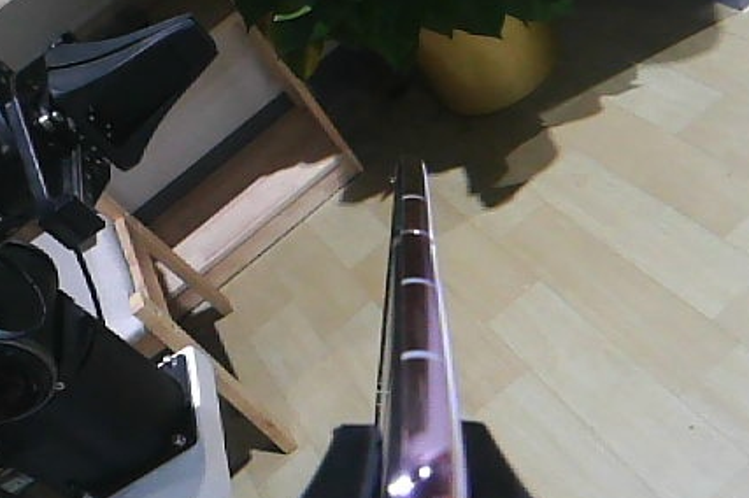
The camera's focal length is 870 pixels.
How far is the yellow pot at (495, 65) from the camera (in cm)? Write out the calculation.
Physical span: about 27.6 cm
Opposite edges: (425, 77), (555, 56)
Apparent span = sqrt((555 - 425)^2 + (77 - 56)^2) = 132 px
Depth = focal length * physical span / apparent span = 870 * 27.6 / 132 = 181.9 cm
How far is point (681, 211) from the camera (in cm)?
148.1
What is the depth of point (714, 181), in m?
1.49
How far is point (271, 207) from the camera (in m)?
1.93
